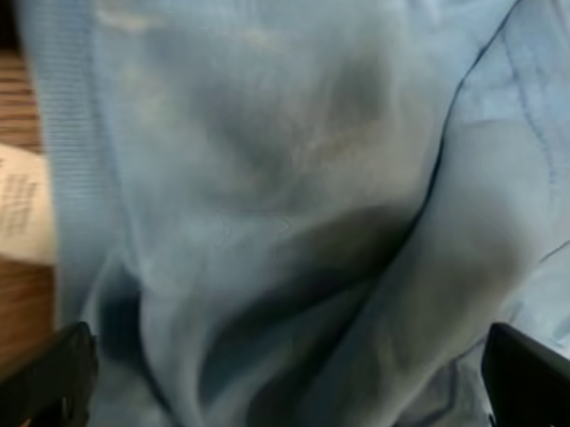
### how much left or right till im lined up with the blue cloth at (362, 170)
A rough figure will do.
2 centimeters to the right

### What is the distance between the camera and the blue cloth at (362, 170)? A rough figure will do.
About 12 centimeters

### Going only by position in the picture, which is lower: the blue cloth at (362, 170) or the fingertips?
The fingertips

